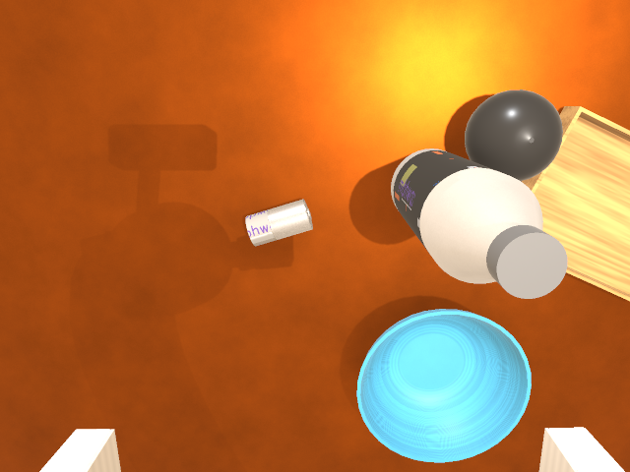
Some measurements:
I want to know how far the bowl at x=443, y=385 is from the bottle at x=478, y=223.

25.9 cm

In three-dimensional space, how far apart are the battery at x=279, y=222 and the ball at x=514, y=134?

18.2 cm

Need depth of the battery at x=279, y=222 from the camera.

37.5 cm

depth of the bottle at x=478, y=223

22.8 cm

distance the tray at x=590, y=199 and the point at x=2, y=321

52.5 cm

